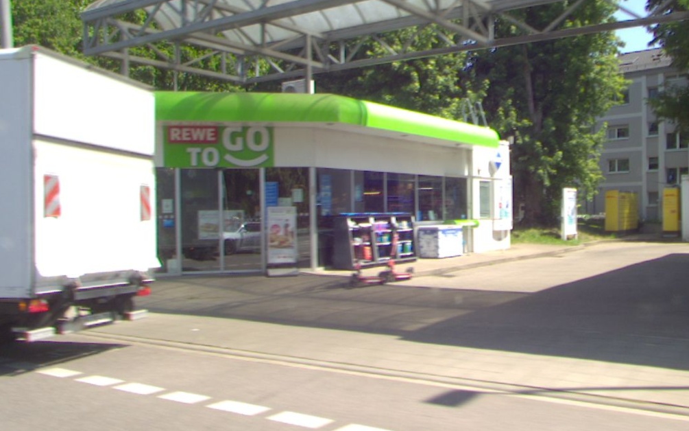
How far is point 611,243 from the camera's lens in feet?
95.2

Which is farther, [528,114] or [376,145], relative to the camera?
[528,114]

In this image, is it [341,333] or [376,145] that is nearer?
[341,333]

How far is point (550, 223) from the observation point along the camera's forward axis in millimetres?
30097

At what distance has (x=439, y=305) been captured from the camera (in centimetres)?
1104

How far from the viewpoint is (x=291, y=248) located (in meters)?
15.6

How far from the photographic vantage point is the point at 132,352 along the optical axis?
8.73 m

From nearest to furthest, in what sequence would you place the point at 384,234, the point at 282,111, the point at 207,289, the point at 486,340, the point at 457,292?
the point at 486,340
the point at 457,292
the point at 207,289
the point at 282,111
the point at 384,234

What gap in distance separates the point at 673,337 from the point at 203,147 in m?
11.2

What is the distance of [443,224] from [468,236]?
1704mm

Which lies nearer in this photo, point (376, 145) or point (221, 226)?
point (221, 226)

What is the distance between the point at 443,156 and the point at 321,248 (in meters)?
6.07

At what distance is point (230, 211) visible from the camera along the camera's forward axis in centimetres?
1607

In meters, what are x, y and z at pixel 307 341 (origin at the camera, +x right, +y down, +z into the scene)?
(-0.46, 1.55, 8.72)

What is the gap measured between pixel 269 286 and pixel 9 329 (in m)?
5.41

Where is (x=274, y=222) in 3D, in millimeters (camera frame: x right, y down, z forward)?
(-1556, 136, 15510)

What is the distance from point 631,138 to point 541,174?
103 feet

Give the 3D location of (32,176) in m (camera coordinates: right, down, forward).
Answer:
(-3.26, -0.40, 7.47)

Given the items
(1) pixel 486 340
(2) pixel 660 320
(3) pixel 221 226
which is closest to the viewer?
(1) pixel 486 340

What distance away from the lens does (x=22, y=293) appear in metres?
7.43

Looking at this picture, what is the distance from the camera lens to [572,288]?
1288 centimetres

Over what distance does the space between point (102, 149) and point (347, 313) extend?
422 cm

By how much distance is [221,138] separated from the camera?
15918mm
